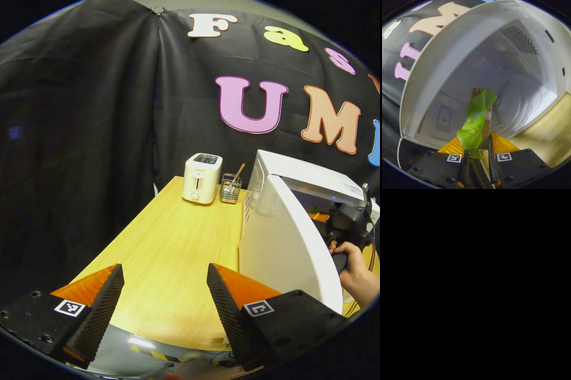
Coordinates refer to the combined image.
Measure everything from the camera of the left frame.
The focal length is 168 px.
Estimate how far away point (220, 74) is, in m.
0.583
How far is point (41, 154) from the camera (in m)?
0.349
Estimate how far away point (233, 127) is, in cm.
69.4
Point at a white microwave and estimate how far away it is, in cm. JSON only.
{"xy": [307, 176], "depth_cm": 30.8}
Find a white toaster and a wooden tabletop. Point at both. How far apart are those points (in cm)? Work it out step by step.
White toaster: at (201, 178), depth ≈ 59.2 cm
Wooden tabletop: at (172, 248), depth ≈ 42.7 cm
Difference across the image ≈ 25.2 cm
Depth difference = 59.2 − 42.7 = 16.5 cm
Distance = √(difference across the image² + depth difference²) = √(25.2² + 16.5²) = 30.1 cm
